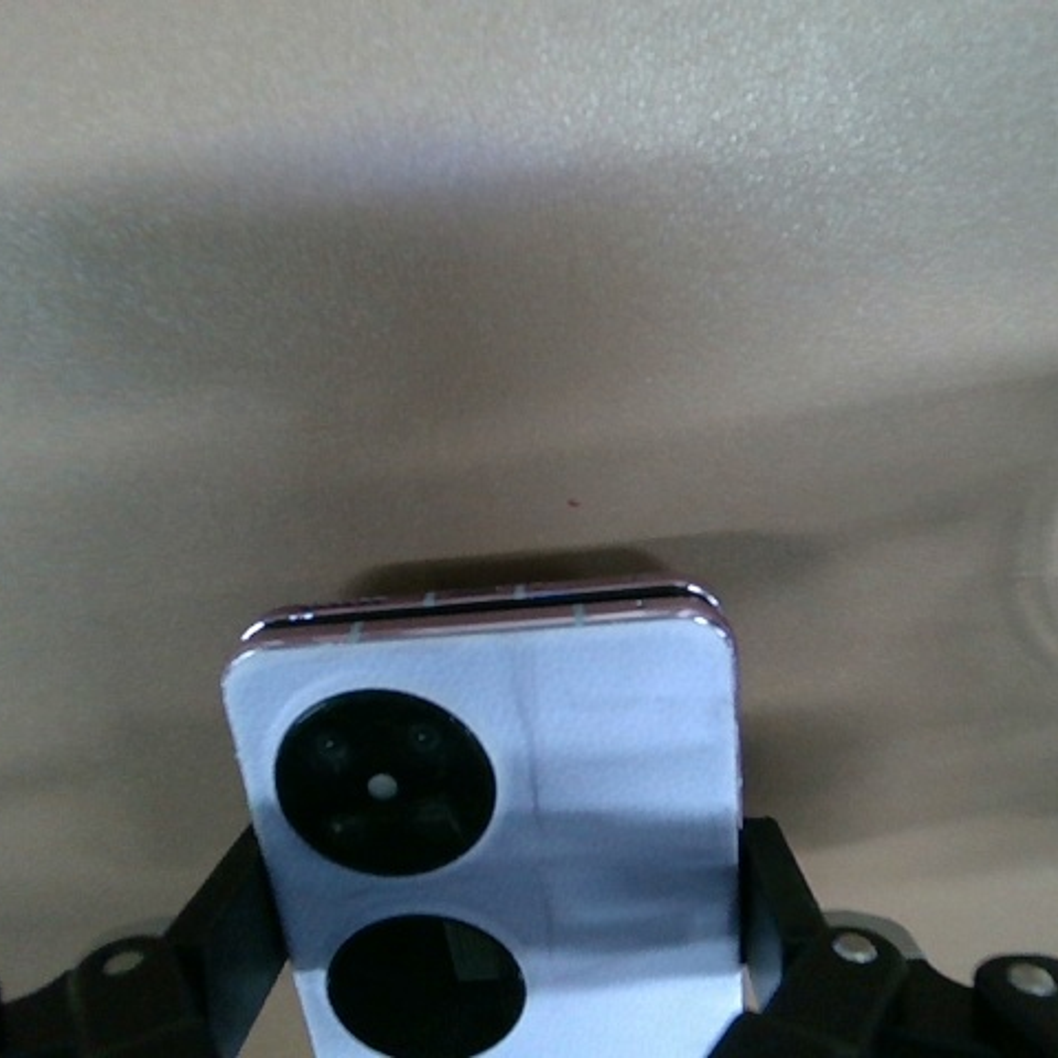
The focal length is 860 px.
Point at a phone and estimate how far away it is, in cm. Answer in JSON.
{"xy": [490, 794], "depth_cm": 13.0}
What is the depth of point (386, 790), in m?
0.13
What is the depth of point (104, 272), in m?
0.13
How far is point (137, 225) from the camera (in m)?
0.13
